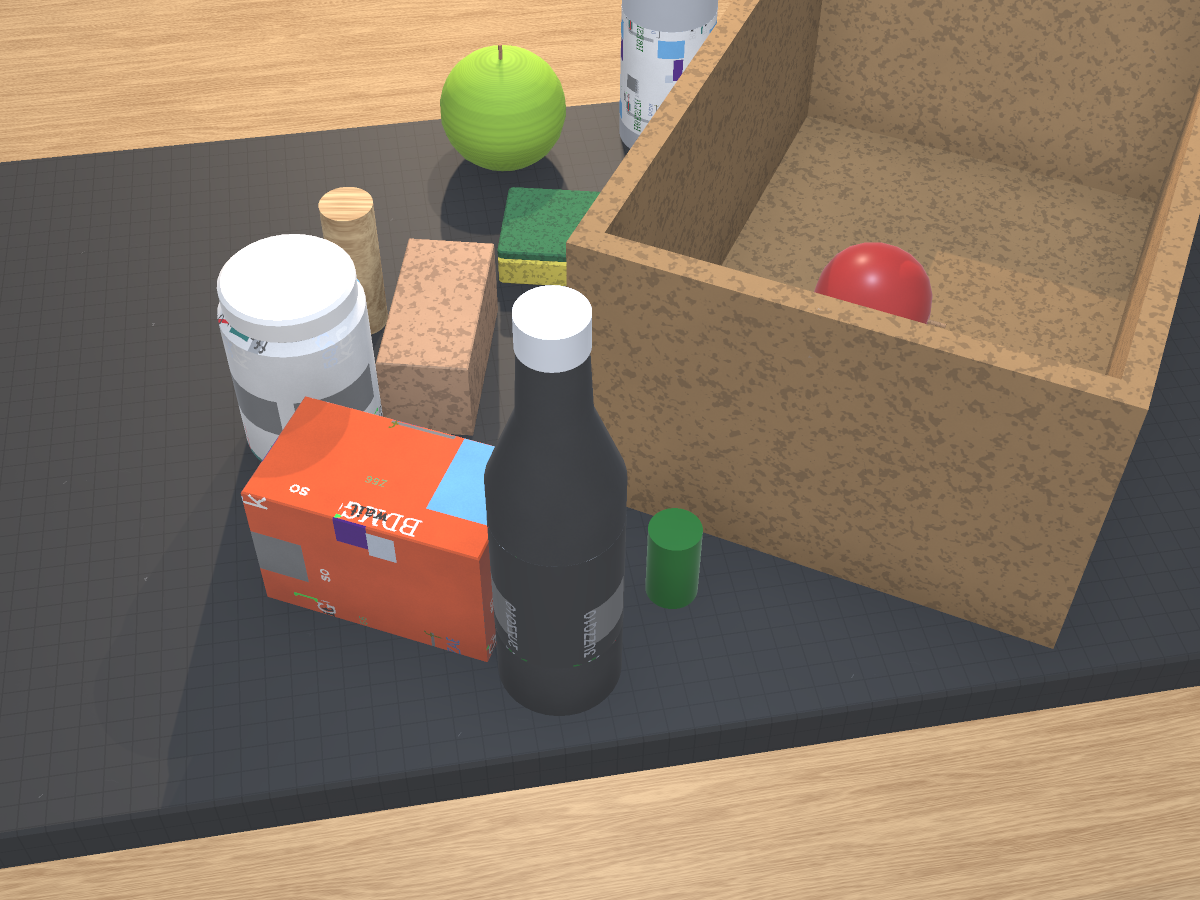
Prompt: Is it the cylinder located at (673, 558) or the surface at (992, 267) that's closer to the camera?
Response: cylinder located at (673, 558)

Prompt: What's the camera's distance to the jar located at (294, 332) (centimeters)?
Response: 73.8

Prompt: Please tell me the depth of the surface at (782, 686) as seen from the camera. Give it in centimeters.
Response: 73.1

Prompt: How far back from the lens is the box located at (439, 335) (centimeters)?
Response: 81.7

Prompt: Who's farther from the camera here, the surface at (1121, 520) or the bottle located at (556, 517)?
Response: surface at (1121, 520)

